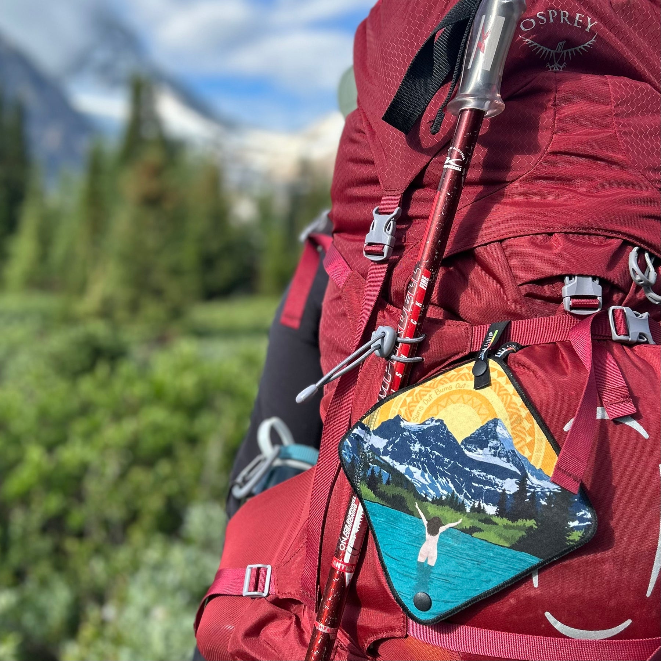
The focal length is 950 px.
### At what distance from the camera does the gray plastic buckle at column 382, row 233 appear (centimetres)?
77.5

### How long does the gray plastic buckle at column 382, row 233 measure from end to end (centimetres)?
4.8

